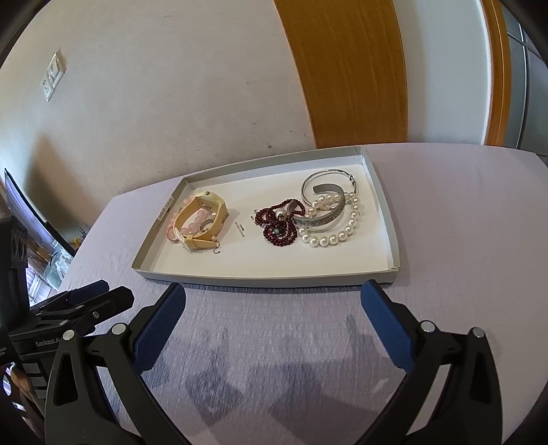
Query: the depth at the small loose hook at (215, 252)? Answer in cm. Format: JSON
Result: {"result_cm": 24.1}
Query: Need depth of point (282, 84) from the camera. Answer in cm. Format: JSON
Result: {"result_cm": 27.7}
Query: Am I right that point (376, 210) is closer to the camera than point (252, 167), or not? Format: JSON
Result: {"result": true}
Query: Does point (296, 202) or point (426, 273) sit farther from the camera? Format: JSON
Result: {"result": "point (296, 202)"}
